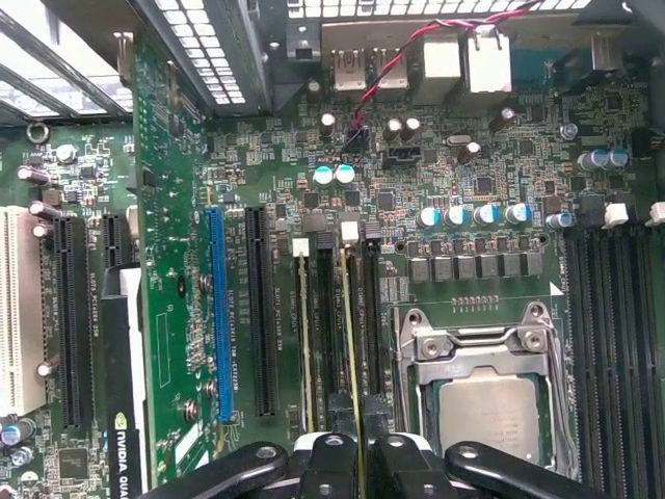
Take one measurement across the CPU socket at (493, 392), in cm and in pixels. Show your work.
Actual span ≈ 7.6 cm
Endpoints: (399, 397), (564, 389)
Apparent span = √((564 - 399)² + (397 - 389)²) = 165 px
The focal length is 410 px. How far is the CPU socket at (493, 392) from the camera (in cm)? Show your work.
Distance from the camera = focal length × actual span / apparent span = 410 × 7.6 / 165 = 18.9 cm
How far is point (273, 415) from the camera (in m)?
0.180
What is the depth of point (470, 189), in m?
0.189
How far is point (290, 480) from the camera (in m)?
0.093
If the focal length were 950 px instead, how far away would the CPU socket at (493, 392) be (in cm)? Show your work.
Distance from the camera = focal length × actual span / apparent span = 950 × 7.6 / 165 = 43.8 cm
